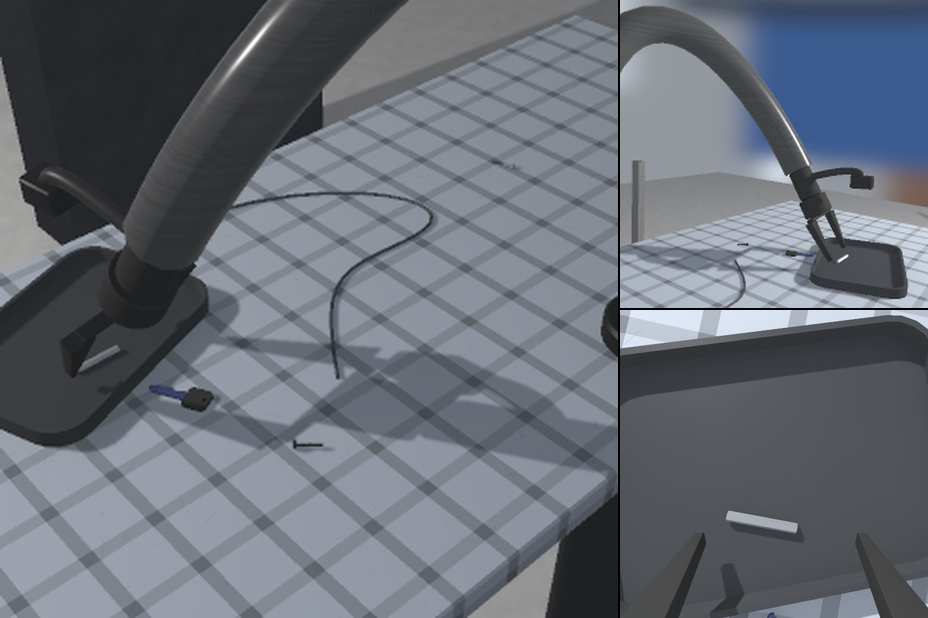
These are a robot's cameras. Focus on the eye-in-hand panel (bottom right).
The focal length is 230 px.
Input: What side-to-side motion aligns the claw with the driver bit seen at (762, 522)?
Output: 12 mm left
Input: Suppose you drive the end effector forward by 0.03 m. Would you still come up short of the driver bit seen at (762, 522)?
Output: no
